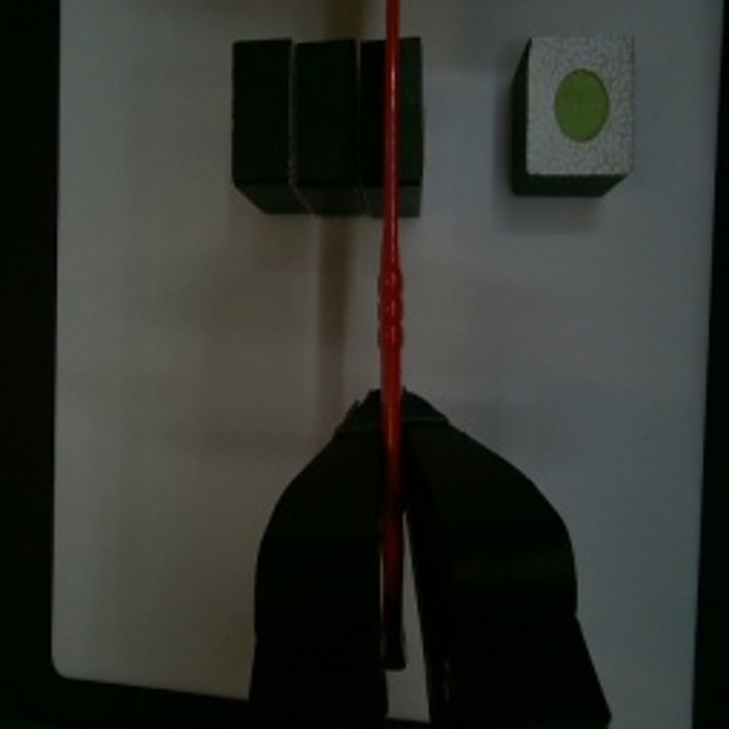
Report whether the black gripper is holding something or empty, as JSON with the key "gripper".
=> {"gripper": "holding something"}
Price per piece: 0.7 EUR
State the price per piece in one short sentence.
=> Each piece costs 0.7 EUR.
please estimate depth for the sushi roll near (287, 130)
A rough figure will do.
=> 15 centimetres
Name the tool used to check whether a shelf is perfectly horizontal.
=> A spirit level
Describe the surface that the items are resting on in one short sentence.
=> The items are resting on a flat, pale surface with a rounded corner and dark surroundings.
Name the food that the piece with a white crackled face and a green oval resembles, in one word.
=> Sushi
